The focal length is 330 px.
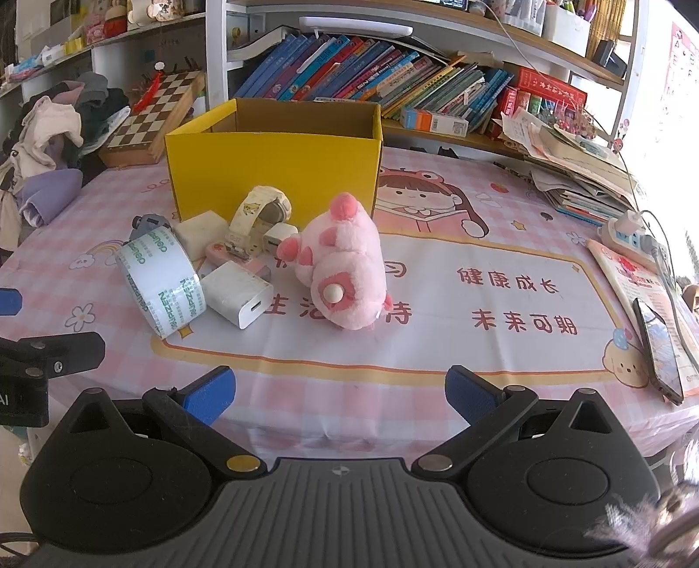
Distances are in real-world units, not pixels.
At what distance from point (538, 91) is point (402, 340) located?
0.755 metres

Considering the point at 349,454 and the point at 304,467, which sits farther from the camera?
the point at 349,454

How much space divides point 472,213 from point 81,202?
64.7 cm

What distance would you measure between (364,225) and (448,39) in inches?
29.41

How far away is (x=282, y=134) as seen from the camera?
29.1 centimetres

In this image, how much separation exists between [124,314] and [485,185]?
1.933ft

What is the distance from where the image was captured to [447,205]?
0.457 metres

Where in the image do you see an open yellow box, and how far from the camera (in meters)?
(275, 168), 0.318 meters

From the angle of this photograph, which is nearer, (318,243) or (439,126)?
(318,243)

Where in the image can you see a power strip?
(631, 230)

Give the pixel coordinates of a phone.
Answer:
[660, 350]

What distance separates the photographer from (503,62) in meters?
0.616

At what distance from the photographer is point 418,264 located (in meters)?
0.346

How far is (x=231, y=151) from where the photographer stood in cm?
30.7

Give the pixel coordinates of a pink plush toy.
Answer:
[345,271]

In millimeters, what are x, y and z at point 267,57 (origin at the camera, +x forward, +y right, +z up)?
(602, -167, 544)

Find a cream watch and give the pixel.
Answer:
(260, 219)

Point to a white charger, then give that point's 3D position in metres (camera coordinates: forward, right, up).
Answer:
[238,293], at (0.256, -0.081, -0.002)

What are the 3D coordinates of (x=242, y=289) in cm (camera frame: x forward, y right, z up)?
(26.0, -7.9, 0.2)

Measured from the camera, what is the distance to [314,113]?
45.8 cm

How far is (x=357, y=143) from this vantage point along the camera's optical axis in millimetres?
293

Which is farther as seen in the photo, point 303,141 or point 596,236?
point 596,236

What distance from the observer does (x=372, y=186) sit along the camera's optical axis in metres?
0.325
